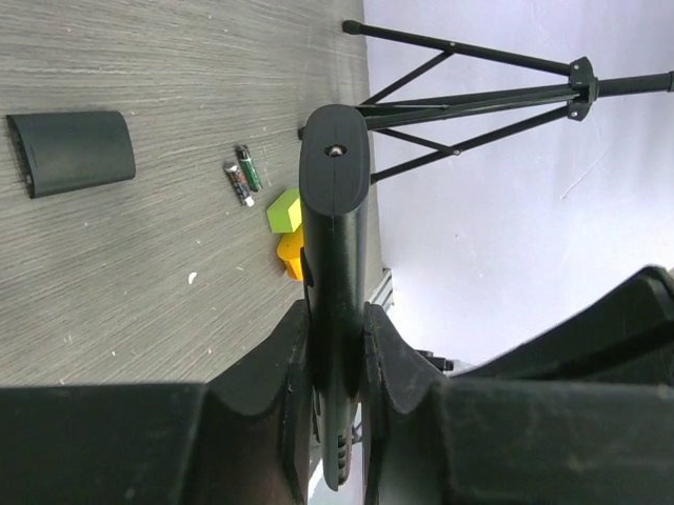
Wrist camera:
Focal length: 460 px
[request] How far apart are point (626, 49) and point (368, 334) in real space, point to point?
[reply] 760 mm
[request] Check whether the distance from the camera to point (186, 442) is below 70 mm. (Y/N)
[reply] Y
[request] How big is the depth gap between point (444, 271) and point (185, 218)?
[reply] 519 mm
[request] At what distance from the camera does point (626, 49) appear?
[reply] 659 mm
